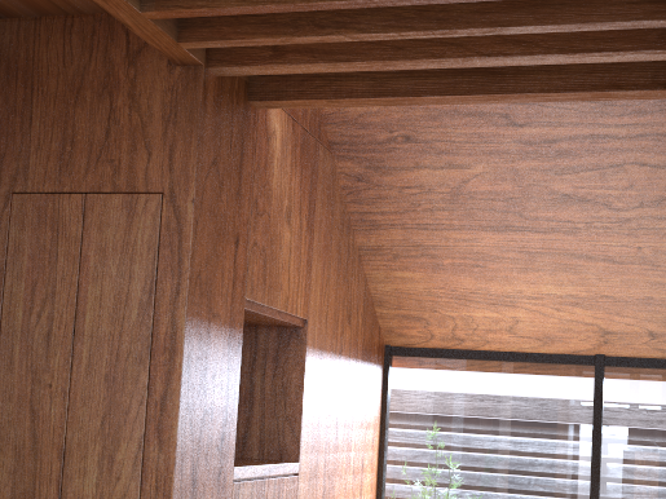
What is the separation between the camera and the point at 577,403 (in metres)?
6.38

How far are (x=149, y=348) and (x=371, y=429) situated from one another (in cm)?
280

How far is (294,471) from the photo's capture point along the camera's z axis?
502cm

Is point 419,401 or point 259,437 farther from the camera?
point 419,401

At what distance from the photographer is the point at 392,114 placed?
206 inches

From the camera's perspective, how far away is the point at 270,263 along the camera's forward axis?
4657 mm

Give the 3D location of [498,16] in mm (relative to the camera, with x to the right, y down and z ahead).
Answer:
(482, -682, 3441)

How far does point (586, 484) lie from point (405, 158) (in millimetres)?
2173

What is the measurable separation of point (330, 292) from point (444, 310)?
1015 mm

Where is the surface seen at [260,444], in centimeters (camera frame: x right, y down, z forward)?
(-33, 88, 515)

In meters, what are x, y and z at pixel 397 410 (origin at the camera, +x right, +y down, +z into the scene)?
(0.37, 0.93, 6.64)

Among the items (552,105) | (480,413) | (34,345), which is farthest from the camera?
(480,413)

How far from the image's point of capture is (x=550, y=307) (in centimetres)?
612

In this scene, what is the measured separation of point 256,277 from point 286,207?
46 cm

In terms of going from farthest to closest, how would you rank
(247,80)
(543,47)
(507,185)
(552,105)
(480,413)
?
(480,413) → (507,185) → (552,105) → (247,80) → (543,47)

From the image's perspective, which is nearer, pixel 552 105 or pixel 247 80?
pixel 247 80

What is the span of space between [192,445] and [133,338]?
42 centimetres

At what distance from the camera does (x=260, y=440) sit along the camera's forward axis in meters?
5.15

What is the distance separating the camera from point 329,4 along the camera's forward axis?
3.30 meters

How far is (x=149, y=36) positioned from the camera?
3658 millimetres

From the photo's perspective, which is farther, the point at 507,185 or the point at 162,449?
the point at 507,185

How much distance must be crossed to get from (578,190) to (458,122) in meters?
0.68

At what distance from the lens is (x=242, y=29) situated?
365 cm
